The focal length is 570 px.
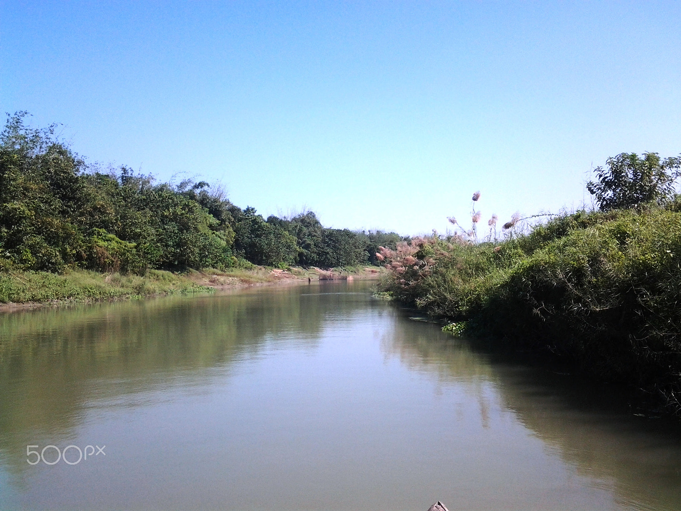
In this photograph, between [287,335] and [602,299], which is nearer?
[602,299]

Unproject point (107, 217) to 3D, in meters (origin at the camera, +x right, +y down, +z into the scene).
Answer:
(-14.70, -2.40, 35.97)

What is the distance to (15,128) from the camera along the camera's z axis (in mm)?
38312

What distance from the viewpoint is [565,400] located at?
29.0 feet

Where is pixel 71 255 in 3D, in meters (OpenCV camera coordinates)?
(-14.42, 0.01, 30.55)

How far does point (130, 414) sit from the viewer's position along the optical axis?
822 cm

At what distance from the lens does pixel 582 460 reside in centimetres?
644

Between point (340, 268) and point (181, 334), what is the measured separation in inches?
2338

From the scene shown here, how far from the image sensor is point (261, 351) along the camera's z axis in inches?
533

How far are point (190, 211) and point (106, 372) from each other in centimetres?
3996

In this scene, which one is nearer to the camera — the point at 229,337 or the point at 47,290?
the point at 229,337

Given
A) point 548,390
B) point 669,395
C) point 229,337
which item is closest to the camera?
point 669,395

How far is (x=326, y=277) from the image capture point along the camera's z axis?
65.4 m

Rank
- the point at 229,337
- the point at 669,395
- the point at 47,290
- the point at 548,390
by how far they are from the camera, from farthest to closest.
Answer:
1. the point at 47,290
2. the point at 229,337
3. the point at 548,390
4. the point at 669,395

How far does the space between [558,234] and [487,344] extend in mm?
4360

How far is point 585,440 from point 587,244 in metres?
4.43

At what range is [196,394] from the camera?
9398 millimetres

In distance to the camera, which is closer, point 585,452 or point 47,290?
point 585,452

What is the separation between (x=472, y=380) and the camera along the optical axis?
10469 mm

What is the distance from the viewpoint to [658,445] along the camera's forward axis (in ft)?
22.1

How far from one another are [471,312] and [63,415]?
11.7 meters

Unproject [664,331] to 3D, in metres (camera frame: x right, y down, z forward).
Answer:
(4.16, 0.97, 7.33)

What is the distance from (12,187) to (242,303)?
12.3 meters
